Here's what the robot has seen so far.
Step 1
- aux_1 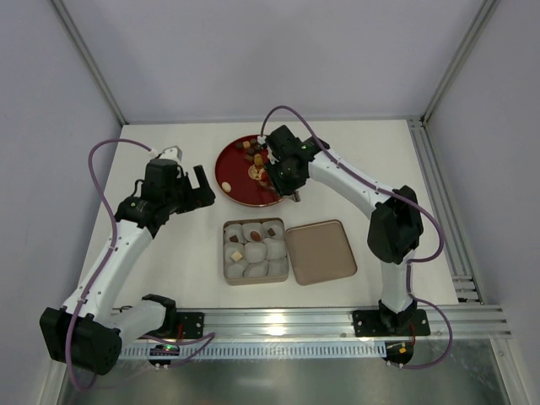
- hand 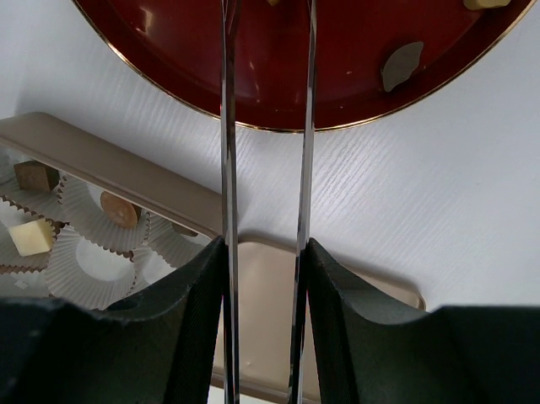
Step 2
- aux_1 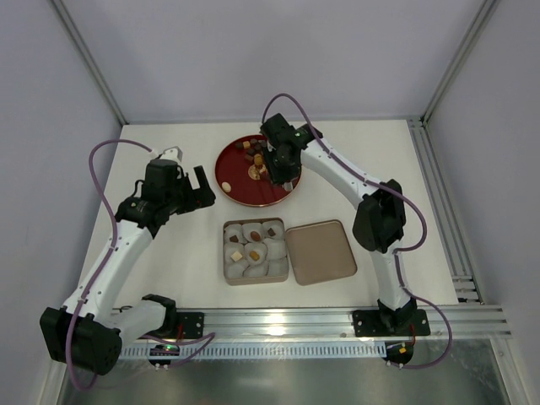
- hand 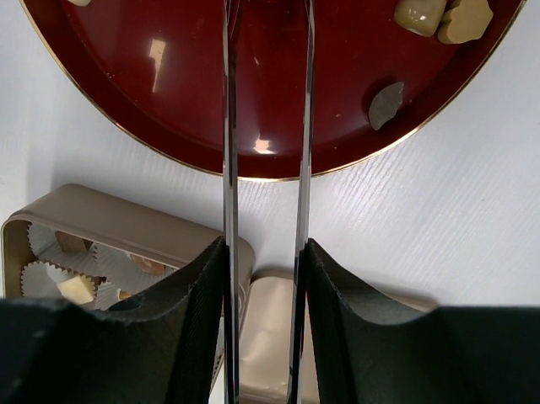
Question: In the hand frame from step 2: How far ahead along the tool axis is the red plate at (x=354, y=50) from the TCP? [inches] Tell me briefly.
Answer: Looks like 5.1 inches.

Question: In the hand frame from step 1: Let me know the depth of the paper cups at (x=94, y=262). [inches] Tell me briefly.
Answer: Looks like 11.3 inches.

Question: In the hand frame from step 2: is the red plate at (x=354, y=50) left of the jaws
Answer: No.

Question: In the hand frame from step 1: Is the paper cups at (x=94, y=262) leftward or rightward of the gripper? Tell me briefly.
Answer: Going by the photo, left.

